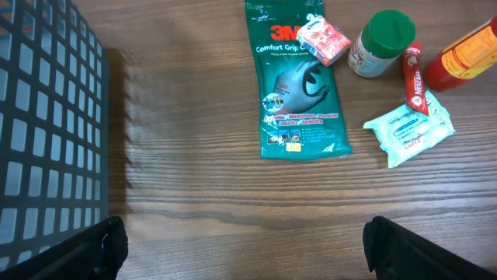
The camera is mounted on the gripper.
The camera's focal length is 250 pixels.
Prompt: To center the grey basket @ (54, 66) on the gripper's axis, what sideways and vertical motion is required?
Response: left by 206mm, up by 26mm

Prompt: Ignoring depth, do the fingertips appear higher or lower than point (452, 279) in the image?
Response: higher

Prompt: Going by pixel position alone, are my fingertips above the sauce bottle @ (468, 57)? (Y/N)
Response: N

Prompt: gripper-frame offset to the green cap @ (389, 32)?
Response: right by 195mm, up by 54mm, forward by 308mm

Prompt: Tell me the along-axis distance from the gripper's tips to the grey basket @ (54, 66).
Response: 201mm

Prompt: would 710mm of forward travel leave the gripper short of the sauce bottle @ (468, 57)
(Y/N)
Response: N

